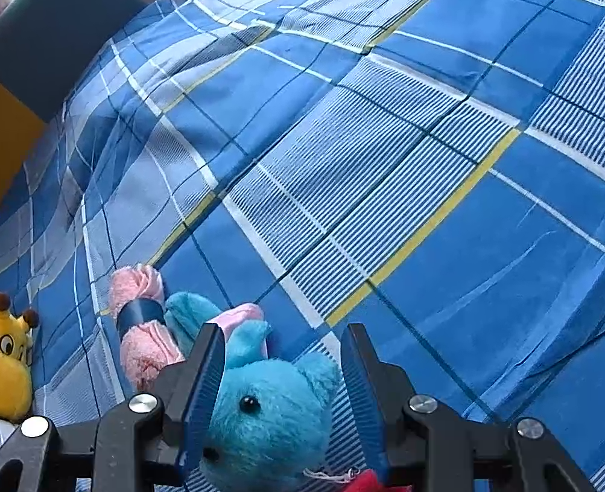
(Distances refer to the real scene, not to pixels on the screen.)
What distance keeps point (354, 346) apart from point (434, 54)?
0.804 feet

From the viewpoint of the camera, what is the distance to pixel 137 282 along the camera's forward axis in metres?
0.259

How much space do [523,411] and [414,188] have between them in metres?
0.138

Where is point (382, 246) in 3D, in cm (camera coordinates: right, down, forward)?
(4.5, 0.1, 20.8)

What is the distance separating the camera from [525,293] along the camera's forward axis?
154 millimetres

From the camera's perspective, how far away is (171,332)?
0.228 m

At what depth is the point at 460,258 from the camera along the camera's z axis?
0.180 meters

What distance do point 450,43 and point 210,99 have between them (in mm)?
247

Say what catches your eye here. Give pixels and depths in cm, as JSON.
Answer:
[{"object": "blue plaid bed", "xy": [502, 187], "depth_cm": 18.3}, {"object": "teal plush toy", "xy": [266, 422], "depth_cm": 14.1}]

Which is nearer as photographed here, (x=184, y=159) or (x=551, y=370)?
(x=551, y=370)

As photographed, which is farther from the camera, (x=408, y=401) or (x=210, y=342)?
(x=210, y=342)

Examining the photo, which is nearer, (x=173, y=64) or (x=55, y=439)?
(x=55, y=439)

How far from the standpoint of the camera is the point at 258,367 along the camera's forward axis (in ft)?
0.527

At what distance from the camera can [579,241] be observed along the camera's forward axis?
0.483ft

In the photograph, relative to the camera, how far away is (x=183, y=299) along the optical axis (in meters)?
0.231

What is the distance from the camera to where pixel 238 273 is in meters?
0.254

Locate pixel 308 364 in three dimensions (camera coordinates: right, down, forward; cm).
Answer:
(0.3, 5.5, 16.6)

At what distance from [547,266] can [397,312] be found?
0.267 ft
